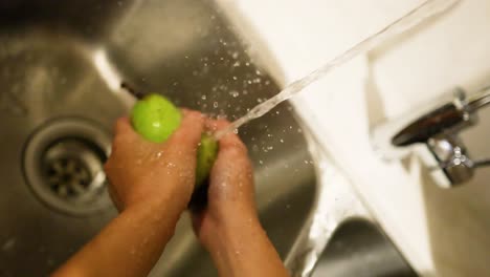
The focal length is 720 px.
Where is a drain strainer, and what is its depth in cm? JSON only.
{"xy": [68, 166], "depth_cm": 79.8}
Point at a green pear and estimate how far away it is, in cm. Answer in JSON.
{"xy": [164, 124], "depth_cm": 68.2}
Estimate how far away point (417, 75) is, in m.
0.721
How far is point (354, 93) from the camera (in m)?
0.710
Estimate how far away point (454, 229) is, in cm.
71.4
